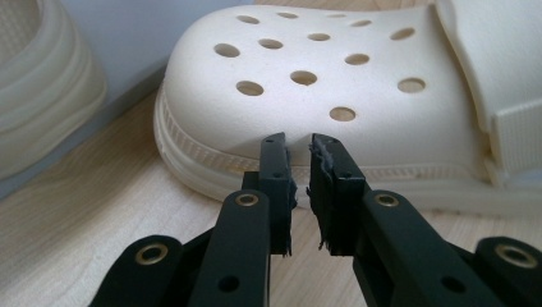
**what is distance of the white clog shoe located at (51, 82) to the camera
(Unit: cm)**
Roughly 10.5 centimeters.

